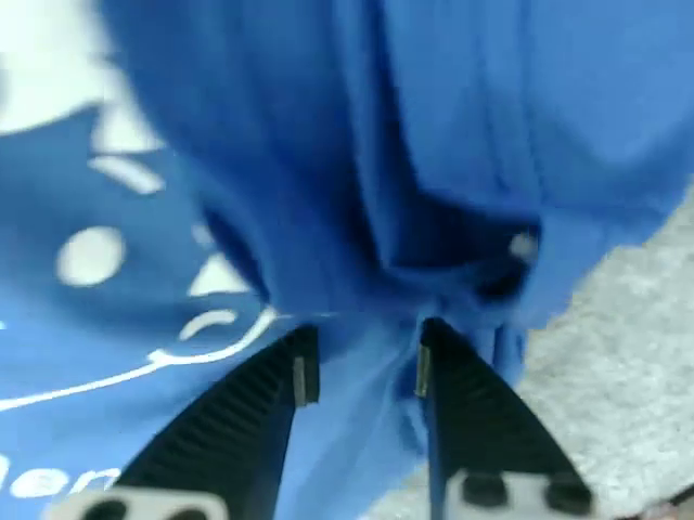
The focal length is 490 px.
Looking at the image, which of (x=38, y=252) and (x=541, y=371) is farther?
(x=541, y=371)

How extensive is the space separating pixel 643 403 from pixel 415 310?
101mm

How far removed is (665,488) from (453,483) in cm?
19.4

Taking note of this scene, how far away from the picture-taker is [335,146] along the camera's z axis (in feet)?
0.314

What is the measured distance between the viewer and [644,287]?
0.131 meters

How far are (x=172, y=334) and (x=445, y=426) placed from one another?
62mm

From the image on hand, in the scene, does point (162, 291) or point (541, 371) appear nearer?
point (162, 291)

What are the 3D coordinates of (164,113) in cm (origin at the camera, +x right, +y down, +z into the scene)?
(-3.2, -2.6, 8.6)

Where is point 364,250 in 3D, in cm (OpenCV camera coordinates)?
(0.4, -0.2, 11.1)

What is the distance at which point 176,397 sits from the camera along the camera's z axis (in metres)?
0.119

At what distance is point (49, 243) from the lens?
9.2 centimetres

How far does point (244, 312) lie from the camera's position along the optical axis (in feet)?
0.368

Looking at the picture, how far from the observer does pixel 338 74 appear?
3.55 inches

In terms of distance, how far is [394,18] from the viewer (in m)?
0.084

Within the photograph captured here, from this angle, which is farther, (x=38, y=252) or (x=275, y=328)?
(x=275, y=328)

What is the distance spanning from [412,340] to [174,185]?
0.070 metres

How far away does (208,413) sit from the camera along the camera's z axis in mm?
97
